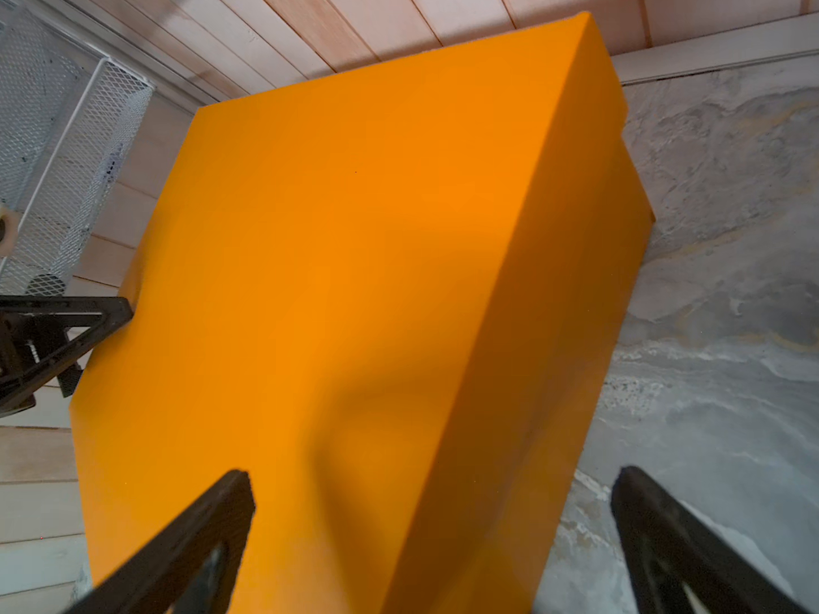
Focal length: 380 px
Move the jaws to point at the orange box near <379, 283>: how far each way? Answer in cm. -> 1.8 left, then 3.5 up
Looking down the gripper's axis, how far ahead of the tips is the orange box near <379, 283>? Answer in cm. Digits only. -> 3.7
